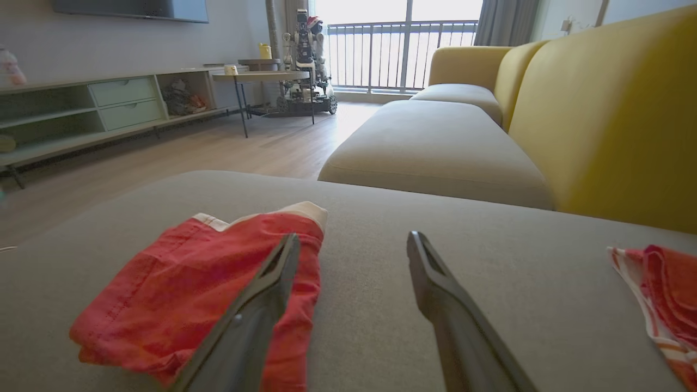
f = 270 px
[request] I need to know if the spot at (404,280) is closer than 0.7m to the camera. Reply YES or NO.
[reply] YES.
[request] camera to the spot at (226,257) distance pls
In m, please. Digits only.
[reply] 0.212
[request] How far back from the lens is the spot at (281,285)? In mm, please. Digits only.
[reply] 85
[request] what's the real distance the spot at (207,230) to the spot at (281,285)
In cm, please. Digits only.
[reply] 21.2
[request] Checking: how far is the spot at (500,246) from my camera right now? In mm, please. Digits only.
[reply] 309
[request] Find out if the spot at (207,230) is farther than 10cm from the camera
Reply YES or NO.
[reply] YES.
